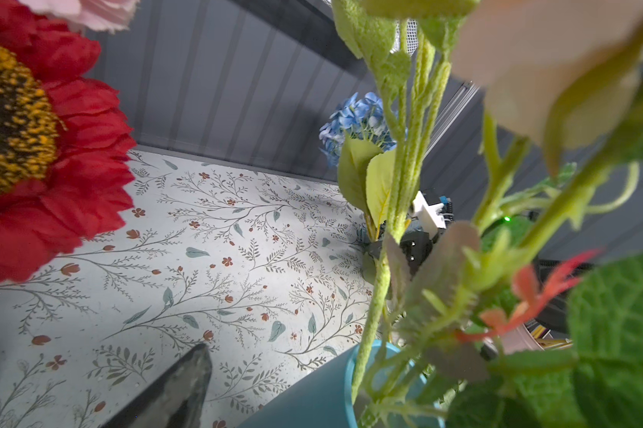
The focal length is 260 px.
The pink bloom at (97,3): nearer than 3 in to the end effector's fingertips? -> no
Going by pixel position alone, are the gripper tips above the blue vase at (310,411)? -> yes
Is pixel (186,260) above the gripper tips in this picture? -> yes
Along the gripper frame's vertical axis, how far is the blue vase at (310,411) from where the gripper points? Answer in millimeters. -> 73 mm down
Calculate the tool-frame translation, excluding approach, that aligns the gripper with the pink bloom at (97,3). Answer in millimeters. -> 91 mm to the left; 109 mm up
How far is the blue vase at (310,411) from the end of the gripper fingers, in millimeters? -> 77 mm
